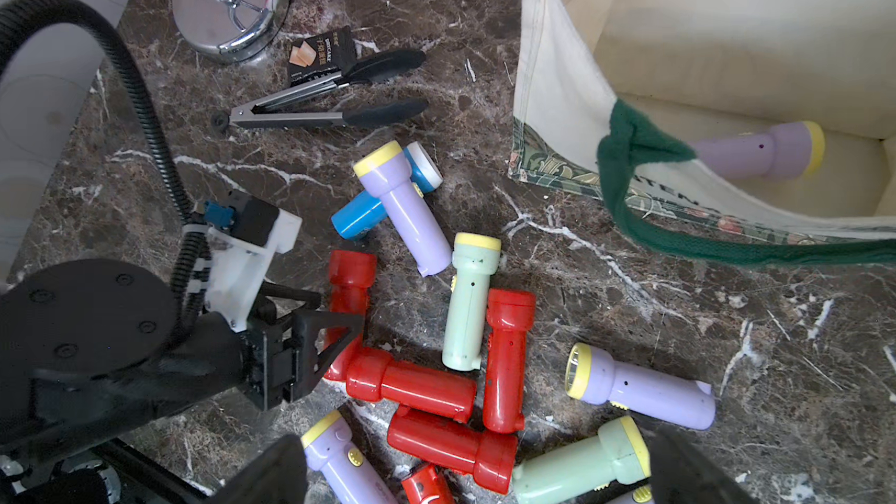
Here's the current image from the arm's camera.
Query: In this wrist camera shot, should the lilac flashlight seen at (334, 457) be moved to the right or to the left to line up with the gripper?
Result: Right.
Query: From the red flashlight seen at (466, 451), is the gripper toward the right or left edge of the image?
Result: Right.
